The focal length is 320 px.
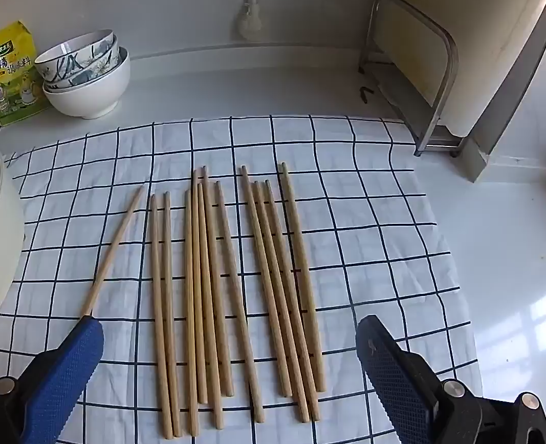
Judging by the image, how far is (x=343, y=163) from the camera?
366 millimetres

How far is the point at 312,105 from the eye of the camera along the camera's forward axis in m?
0.437

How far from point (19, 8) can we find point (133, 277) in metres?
0.478

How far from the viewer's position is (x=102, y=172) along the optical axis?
1.094 ft

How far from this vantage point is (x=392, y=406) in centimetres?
7.8

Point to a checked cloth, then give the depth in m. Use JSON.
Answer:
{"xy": [355, 208], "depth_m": 0.329}

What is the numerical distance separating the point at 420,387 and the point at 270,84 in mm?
472

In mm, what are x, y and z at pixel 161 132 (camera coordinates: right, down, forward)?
(-131, -110, 352)

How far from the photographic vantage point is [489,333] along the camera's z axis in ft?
0.849

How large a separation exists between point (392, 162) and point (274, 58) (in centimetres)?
26.6

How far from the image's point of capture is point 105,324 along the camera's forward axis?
0.240 metres

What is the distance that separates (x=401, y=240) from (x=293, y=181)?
133 mm

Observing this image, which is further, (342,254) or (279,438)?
(342,254)

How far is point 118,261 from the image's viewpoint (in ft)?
0.903

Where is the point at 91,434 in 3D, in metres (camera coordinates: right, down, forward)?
(-0.144, 0.176, 0.183)

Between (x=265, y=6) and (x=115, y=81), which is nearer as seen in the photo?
(x=115, y=81)

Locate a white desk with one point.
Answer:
[509,259]

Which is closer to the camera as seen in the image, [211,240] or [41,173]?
[211,240]

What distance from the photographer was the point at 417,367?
0.248 ft
